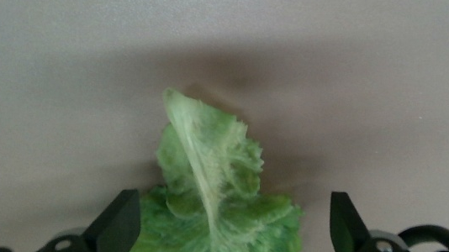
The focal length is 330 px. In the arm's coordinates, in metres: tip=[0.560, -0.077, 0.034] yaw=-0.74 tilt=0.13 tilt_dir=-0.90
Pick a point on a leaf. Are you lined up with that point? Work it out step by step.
Leaf: at (209, 226)
Going straight down, the gripper lands at: (234, 179)
Offset right in the picture ~ -0.015 m
Offset up in the picture ~ -0.026 m
Picture right, in the arm's axes = (cos(yaw), sin(yaw)) = (cos(-0.74), sin(-0.74)) = (0.738, -0.674)
Picture up, in the arm's axes = (-sin(yaw), cos(yaw)) = (0.674, 0.738)
Move = offset right * picture right + offset up * picture up = -0.015 * (0.738, -0.674) + (-0.026) * (0.674, 0.738) = (-0.029, -0.009) m
Goal = tip + move = (0.560, -0.077) + (-0.029, -0.009) = (0.531, -0.086) m
Distance to move = sqrt((-0.029)**2 + (-0.009)**2) = 0.030 m
Lined up (within 0.02 m)? 0.030 >= 0.02, so no
